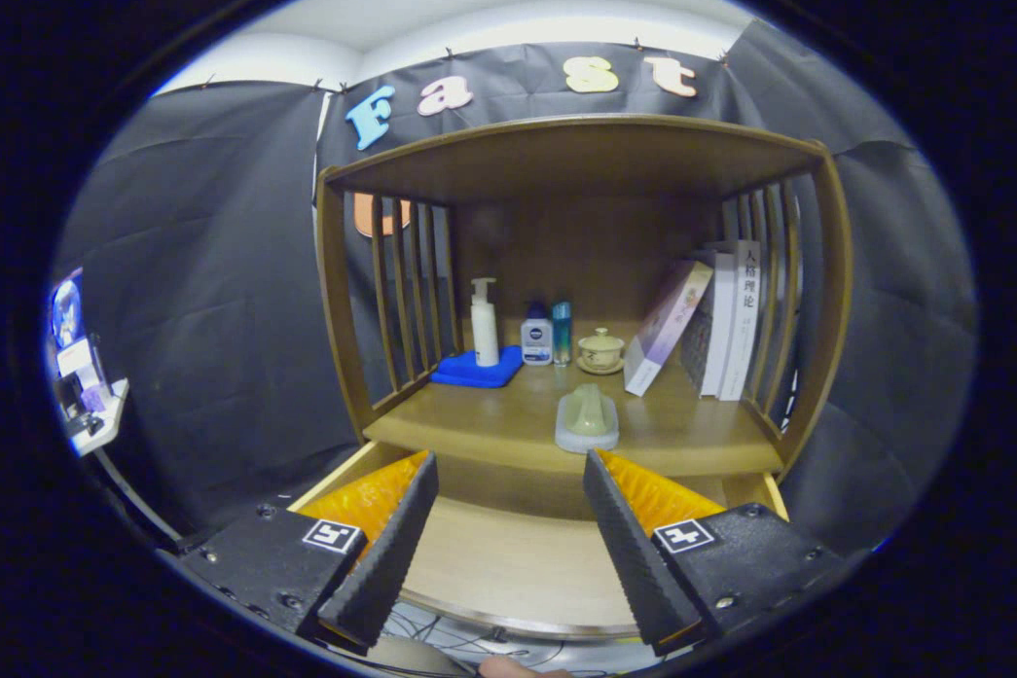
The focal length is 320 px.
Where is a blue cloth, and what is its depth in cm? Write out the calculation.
Location: (458, 373)
Opposite edges: (431, 377), (520, 364)
Size in the image = sqrt((520 - 431)^2 + (377 - 364)^2) = 90 px
Physical size: about 16.4 cm
Distance = focal length * physical size / size in the image = 320 * 16.4 / 90 = 58.3 cm
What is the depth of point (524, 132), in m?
0.236
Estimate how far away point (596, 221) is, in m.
0.536
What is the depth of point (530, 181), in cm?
42.3
